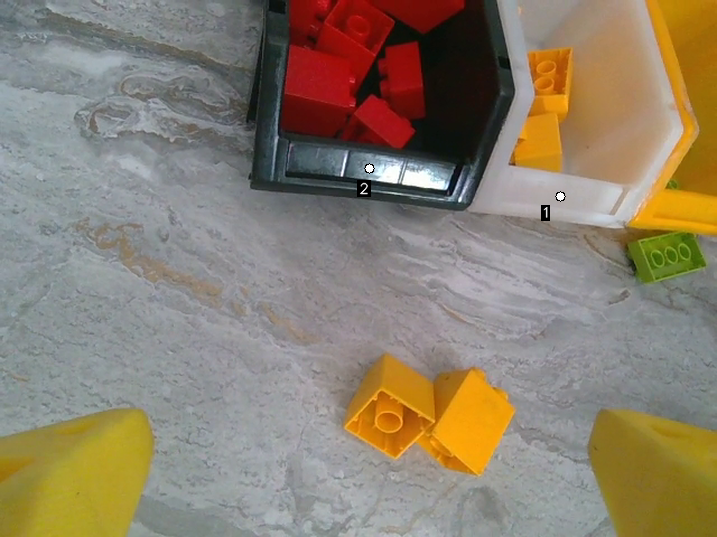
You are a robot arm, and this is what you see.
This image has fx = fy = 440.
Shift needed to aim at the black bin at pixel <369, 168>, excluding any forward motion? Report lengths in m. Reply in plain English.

Shift it 0.000m to the right and 0.023m up.

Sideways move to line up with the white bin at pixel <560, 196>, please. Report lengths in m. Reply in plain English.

Probably 0.114m to the right.

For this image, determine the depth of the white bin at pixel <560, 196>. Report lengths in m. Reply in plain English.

0.262m or so.

